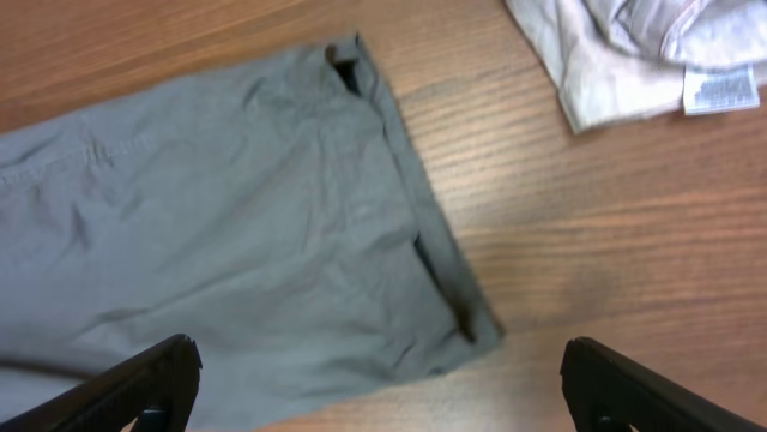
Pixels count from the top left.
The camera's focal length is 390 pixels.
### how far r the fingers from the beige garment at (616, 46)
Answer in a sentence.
I estimate 261 millimeters.

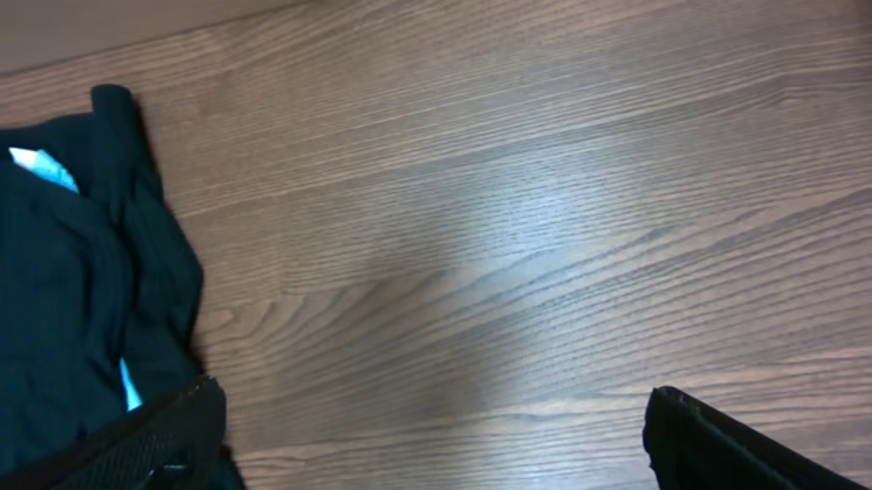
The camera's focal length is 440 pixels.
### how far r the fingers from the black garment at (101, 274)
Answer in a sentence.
I estimate 369 millimeters.

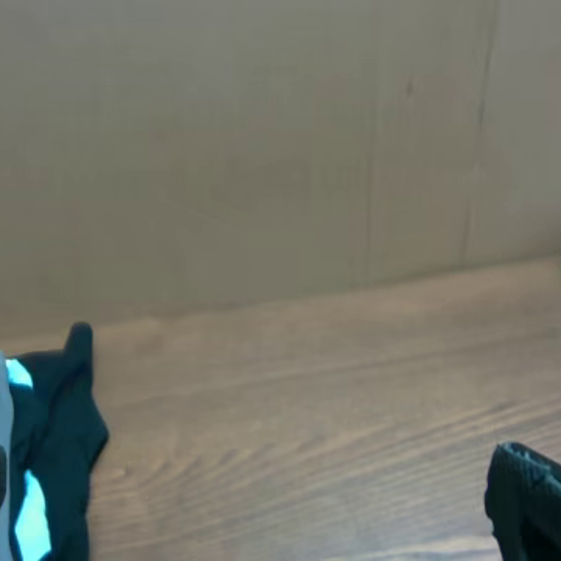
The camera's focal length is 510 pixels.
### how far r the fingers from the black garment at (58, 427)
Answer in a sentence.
I estimate 431 millimeters.

